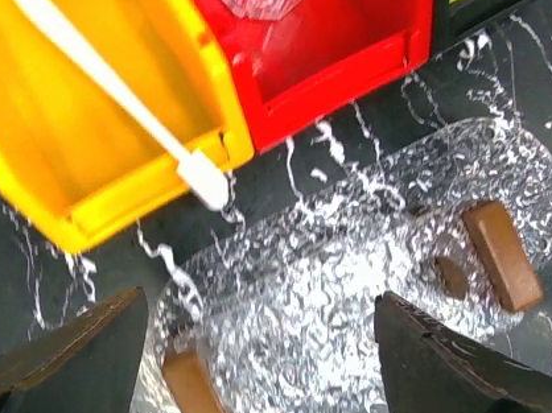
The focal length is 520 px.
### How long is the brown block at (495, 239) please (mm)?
58

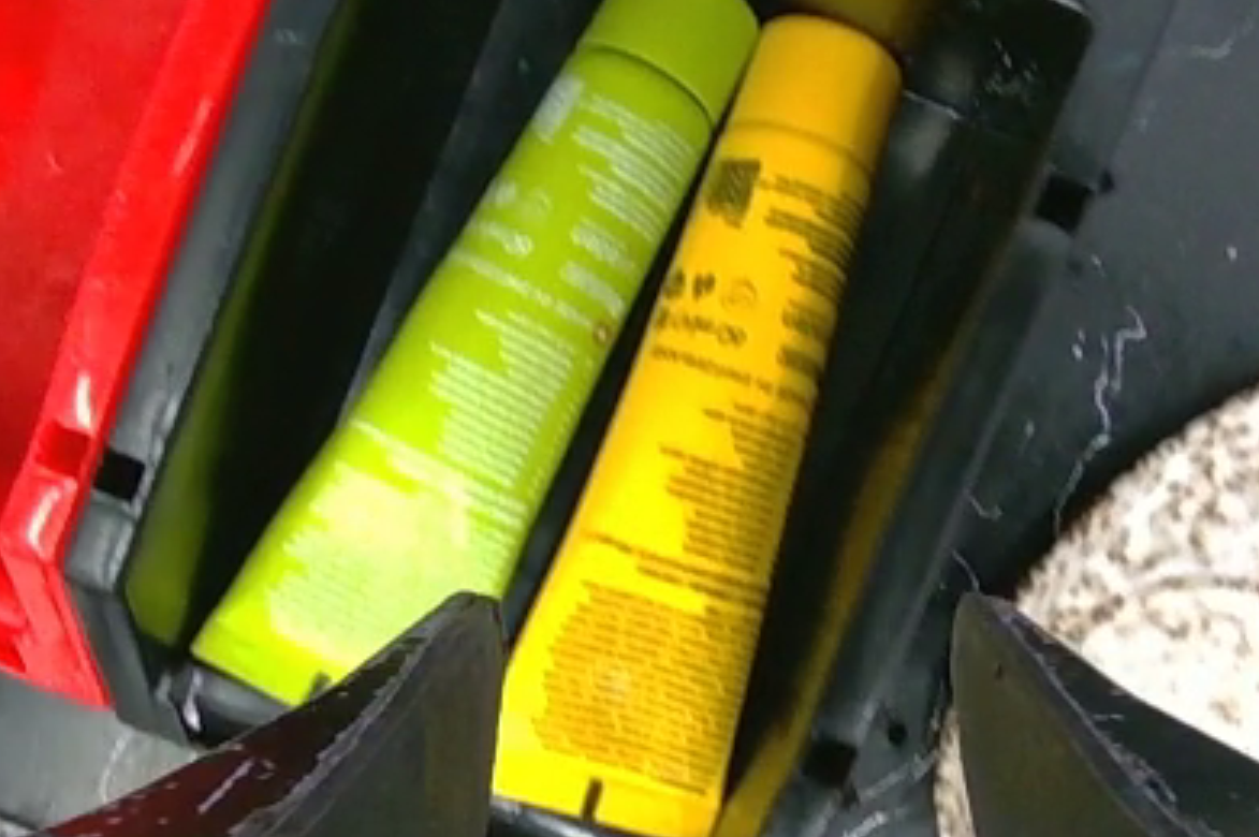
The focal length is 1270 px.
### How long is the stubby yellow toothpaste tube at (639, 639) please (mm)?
149

